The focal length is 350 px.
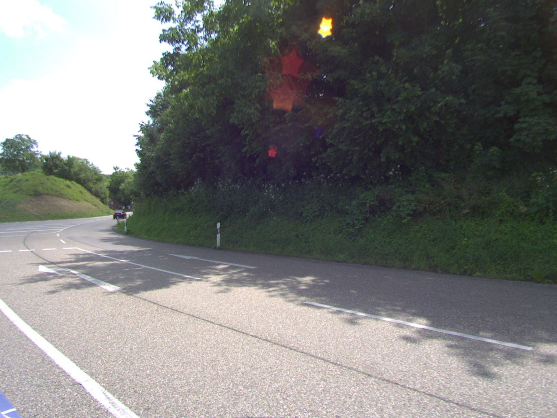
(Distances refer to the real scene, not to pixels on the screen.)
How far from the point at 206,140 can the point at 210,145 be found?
674 millimetres

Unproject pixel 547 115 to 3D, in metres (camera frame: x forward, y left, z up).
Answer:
(9.62, -7.05, 2.38)

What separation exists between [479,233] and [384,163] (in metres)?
5.09

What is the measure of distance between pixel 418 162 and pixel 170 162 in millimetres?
16970

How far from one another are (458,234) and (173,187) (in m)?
21.0

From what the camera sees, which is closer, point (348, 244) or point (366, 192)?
point (348, 244)

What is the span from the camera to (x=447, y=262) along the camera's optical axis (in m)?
9.21

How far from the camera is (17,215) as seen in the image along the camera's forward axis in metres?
42.6

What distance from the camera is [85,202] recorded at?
75.5 metres

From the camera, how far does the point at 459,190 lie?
35.4ft

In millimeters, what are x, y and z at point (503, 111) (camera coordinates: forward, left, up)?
(10013, -6199, 2625)

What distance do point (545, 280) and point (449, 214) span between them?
11.4 feet

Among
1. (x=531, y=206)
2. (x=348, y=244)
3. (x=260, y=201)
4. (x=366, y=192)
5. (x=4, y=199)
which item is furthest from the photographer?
(x=4, y=199)

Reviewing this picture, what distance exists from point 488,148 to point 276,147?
8.26 meters

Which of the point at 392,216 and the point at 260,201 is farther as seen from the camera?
the point at 260,201

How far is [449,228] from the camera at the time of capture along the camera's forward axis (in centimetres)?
1020

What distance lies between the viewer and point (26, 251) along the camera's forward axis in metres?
13.2

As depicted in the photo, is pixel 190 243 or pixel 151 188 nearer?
pixel 190 243

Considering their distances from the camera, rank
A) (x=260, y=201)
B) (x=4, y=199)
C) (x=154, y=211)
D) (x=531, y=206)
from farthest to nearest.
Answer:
(x=4, y=199) > (x=154, y=211) > (x=260, y=201) > (x=531, y=206)

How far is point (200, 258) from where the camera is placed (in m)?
10.9

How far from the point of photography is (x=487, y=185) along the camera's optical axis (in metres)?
10.6

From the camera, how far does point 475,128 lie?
37.5 ft

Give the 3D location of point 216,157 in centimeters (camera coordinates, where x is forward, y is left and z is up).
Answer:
(2057, 374, 298)
